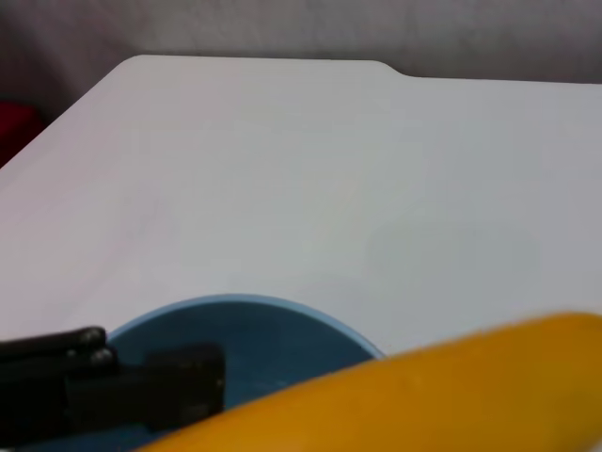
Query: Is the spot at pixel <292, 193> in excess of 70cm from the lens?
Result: Nope.
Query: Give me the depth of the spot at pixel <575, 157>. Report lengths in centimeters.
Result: 39.4cm.
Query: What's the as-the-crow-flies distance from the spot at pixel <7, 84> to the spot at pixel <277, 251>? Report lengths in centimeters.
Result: 75.4cm.
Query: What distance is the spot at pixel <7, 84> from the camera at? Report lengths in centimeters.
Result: 94.6cm.
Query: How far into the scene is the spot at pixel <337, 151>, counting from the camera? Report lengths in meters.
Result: 0.479m.
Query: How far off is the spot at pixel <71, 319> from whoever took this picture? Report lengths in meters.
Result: 0.414m.
